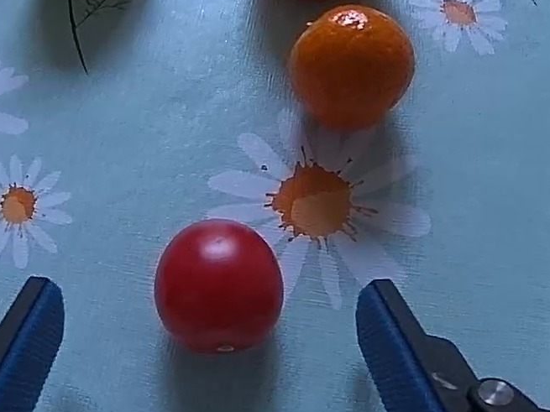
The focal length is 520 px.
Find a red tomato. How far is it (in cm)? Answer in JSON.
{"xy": [218, 285], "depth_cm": 11.2}
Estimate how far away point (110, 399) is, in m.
0.12
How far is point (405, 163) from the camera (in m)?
0.15
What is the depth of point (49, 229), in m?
0.15
